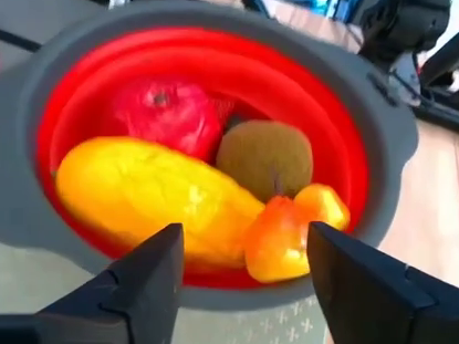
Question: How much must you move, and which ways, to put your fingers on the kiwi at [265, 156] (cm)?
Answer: Travel 1.4 cm to the right, 0.1 cm up and 8.7 cm forward.

